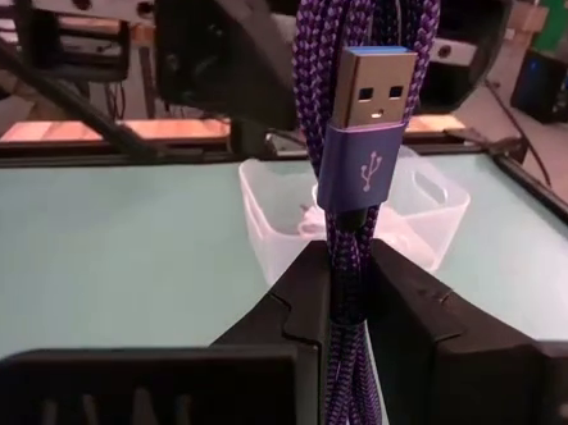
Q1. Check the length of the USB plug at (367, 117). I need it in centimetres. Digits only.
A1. 3.2

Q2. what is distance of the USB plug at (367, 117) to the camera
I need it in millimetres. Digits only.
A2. 77

